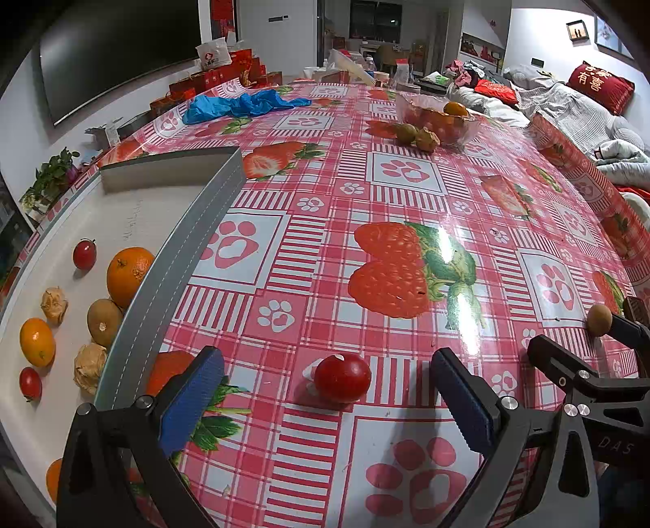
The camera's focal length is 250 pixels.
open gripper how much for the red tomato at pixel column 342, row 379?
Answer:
approximately 0.9 inches
